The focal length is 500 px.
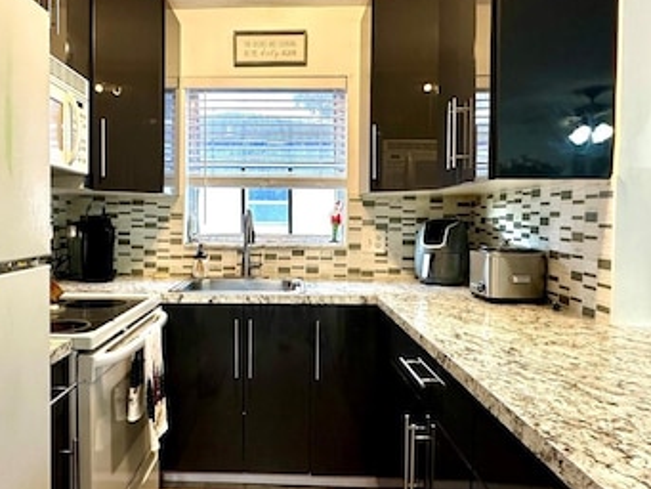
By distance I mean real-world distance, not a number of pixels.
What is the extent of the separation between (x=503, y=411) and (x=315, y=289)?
5.20ft

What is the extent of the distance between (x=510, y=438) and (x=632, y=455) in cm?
22

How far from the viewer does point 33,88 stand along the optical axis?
2.72ft

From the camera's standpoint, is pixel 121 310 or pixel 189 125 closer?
pixel 121 310

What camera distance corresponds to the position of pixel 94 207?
8.95 ft

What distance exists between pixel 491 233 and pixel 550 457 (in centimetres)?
200

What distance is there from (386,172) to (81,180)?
1.42 m

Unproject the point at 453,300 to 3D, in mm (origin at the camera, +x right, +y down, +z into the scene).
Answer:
(517, 231, 2160)

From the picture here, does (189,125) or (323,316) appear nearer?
(323,316)

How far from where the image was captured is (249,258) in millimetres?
2770

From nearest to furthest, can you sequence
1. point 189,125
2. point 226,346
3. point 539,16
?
point 539,16, point 226,346, point 189,125

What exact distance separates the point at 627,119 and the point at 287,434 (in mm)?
1790

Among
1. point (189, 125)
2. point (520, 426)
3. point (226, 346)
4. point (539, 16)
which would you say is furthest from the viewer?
point (189, 125)

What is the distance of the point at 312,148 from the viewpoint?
2.86m

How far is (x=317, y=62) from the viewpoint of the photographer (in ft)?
9.20

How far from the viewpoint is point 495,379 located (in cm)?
108

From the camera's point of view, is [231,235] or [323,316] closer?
[323,316]

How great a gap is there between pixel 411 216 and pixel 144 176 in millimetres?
1478

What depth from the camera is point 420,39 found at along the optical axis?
230 cm

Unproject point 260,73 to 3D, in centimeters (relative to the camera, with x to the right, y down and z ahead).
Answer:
(-38, -97, 278)

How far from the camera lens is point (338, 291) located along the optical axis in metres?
2.40

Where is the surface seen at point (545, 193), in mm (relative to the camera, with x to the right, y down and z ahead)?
(866, -208, 2112)

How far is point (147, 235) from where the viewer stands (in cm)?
277
